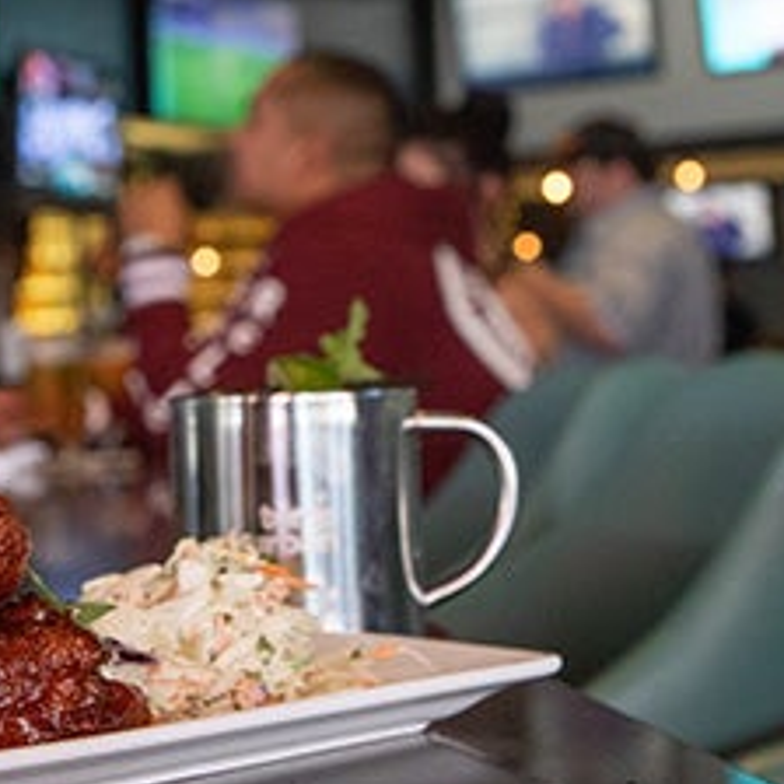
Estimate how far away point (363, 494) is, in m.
1.066
